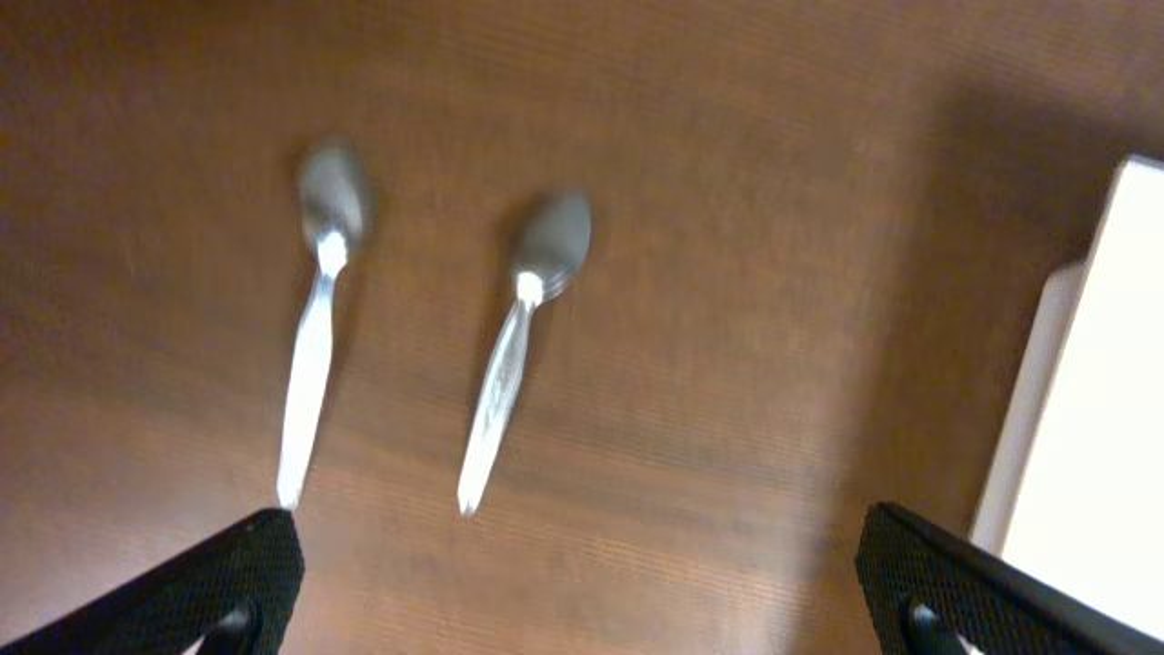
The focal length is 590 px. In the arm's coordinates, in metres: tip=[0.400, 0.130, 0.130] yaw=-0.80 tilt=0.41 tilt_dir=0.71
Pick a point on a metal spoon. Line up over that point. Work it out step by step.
Metal spoon: pixel (555, 237)
Spot straight below the gripper: (570, 397)
Error right in the image: about -0.007 m
Error up in the image: about 0.062 m
Image right, in the arm's axes = (cos(yaw), sin(yaw)) = (cos(-0.80), sin(-0.80)) = (0.697, -0.717)
Image up, in the arm's axes = (-sin(yaw), cos(yaw)) = (0.717, 0.697)
Move = error right * image right + error up * image up = -0.007 * (0.697, -0.717) + 0.062 * (0.717, 0.697) = (0.040, 0.048) m
Target = tip + move = (0.400, 0.130) + (0.040, 0.048) = (0.440, 0.178) m
Distance to move = sqrt(0.040^2 + 0.048^2) = 0.062 m
Lined up before moving (within 0.02 m)? 0.062 >= 0.02, so no
